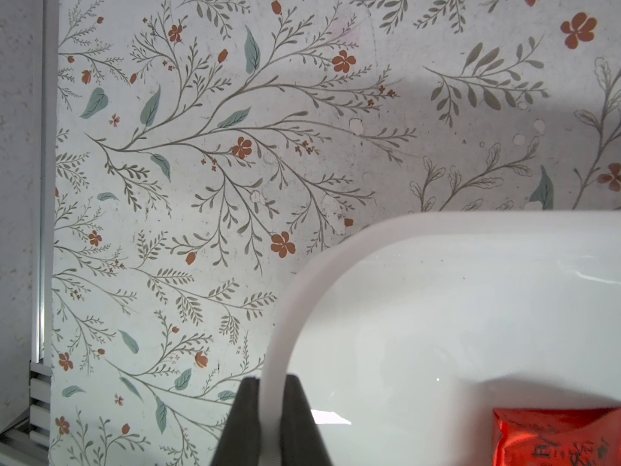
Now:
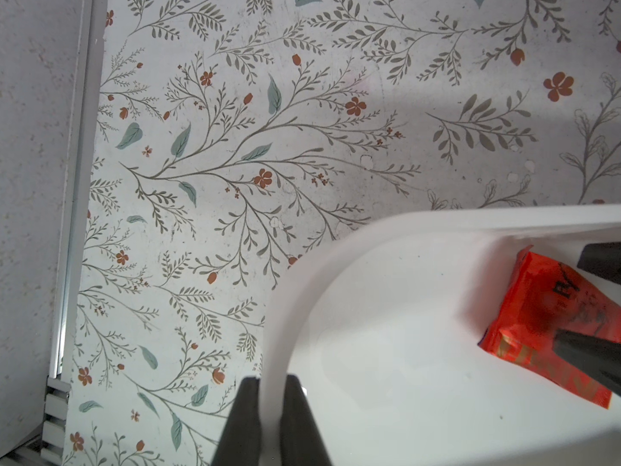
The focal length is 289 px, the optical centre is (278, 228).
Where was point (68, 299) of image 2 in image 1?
[44, 282]
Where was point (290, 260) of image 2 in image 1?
[273, 238]
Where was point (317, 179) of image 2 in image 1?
[301, 147]
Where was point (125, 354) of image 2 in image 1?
[105, 338]
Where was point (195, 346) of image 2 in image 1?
[176, 330]
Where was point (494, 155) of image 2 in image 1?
[499, 114]
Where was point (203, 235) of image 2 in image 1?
[179, 212]
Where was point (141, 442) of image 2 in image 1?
[126, 425]
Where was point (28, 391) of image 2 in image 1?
[13, 376]
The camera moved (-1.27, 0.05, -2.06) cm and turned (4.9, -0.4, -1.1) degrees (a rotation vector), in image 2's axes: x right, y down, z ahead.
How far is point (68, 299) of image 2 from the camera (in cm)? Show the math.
Same point in image 1: (44, 282)
Lens distortion: small
Corrected for the turn = (44, 282) rotated by (-4.9, 0.4, 1.1) degrees = (42, 303)
Parallax in x = 42 - 68 = -26 px
Pixels from centre = 42 - 278 = -236 px
Depth = (focal length × move right - pixels from centre × move ahead) / parallax = (289 × (-1.27) - (-236) × (-2.06)) / (-26) = (-367.03 - 486.16) / (-26) = -853.19 / (-26) = 32.8 cm
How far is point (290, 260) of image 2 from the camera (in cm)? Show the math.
Same point in image 1: (273, 238)
Lens distortion: small
Corrected for the turn = (273, 238) rotated by (-4.9, 0.4, 1.1) degrees = (275, 263)
Parallax in x = 275 - 290 = -15 px
Pixels from centre = 275 - 278 = -3 px
Depth = (focal length × move right - pixels from centre × move ahead) / parallax = (289 × (-1.27) - (-3) × (-2.06)) / (-15) = (-367.03 - 6.18) / (-15) = -373.21 / (-15) = 24.9 cm
